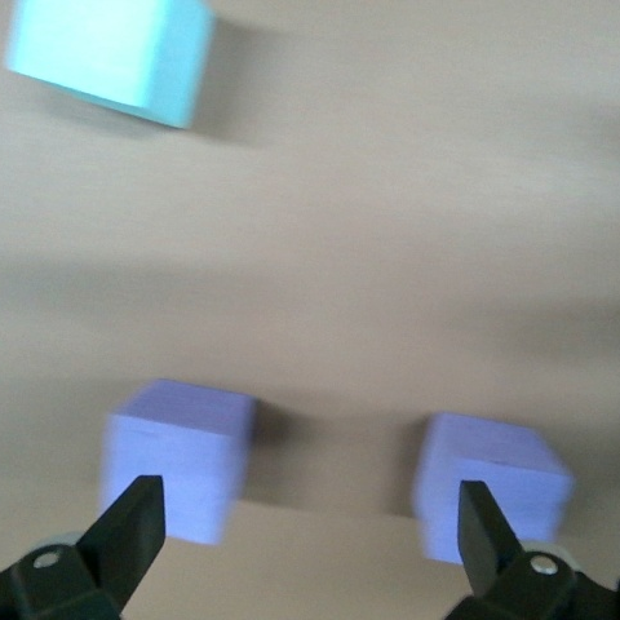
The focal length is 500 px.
Q1. Is the small matte purple foam cube near [180, 432] to the gripper's left or to its right?
A1. Left.

Q2. Along the approach vector, what's the offset from the TCP to the small matte purple foam cube near [180, 432] in m?
A2. 0.080 m.

